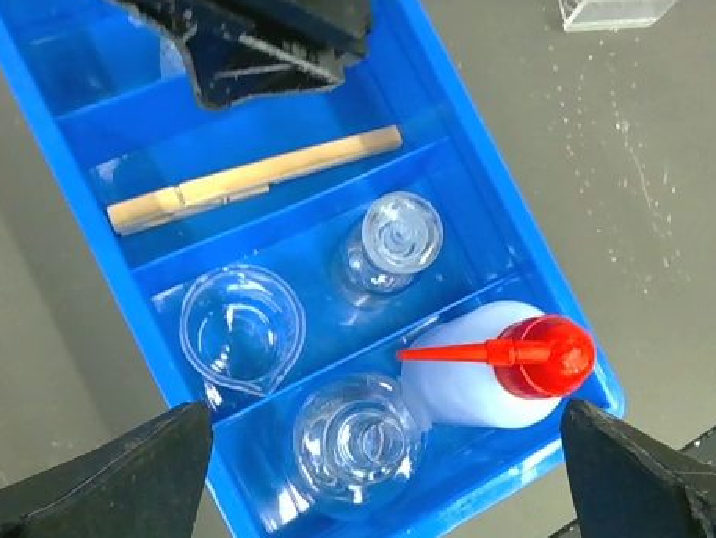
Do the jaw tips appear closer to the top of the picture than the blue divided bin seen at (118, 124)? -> No.
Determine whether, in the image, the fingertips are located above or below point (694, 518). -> Above.
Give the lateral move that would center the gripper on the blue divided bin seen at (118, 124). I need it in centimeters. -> Left by 14.0cm.
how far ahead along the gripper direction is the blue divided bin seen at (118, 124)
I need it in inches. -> Approx. 8.2in.
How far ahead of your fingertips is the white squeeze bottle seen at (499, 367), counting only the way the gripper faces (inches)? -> Approx. 2.7in.
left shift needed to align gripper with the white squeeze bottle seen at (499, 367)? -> No.
